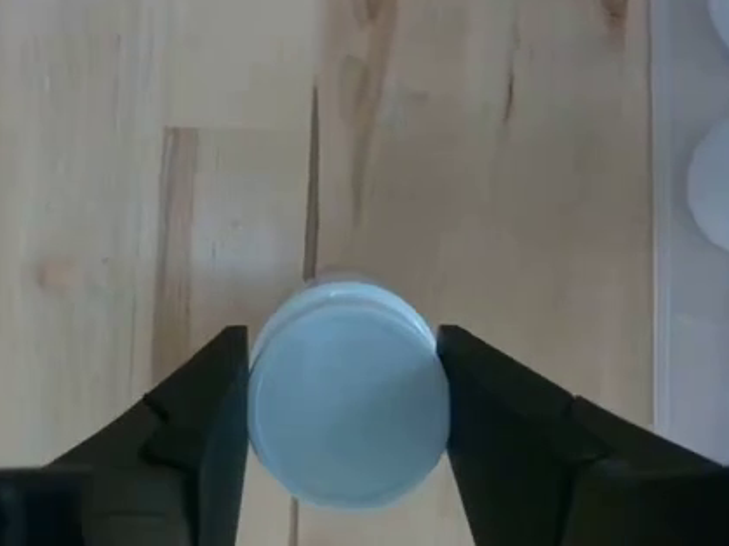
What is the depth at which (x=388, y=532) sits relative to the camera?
0.167 metres

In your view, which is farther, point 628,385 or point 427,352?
point 628,385

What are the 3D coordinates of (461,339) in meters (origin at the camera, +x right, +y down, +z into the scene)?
(0.017, 0.012, 0.101)

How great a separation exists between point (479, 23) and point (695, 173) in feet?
0.244

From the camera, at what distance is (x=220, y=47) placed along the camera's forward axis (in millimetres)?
160

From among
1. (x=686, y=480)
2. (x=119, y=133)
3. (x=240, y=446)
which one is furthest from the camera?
(x=119, y=133)

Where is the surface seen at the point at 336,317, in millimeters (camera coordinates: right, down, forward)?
(-5, 7, 95)

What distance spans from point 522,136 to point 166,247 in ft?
0.353

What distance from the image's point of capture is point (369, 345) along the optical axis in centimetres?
9.6

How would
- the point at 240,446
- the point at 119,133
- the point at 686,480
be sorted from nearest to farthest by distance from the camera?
1. the point at 686,480
2. the point at 240,446
3. the point at 119,133

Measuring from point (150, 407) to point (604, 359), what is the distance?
13.8 centimetres

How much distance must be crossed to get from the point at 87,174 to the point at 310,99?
2.72 inches

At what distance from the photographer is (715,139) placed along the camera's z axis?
0.170 m

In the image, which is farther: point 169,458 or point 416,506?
point 416,506

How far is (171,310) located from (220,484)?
93mm

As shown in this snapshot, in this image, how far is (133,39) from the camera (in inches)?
6.24

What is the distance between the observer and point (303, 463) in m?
0.095

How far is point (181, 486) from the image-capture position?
61 mm

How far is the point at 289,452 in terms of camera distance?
0.095 meters

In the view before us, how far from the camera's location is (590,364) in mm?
170

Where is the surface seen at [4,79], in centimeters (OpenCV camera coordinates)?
(-10.7, -5.8, 15.6)

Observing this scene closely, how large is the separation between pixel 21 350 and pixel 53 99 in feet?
0.247

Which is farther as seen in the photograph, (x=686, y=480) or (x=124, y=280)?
(x=124, y=280)
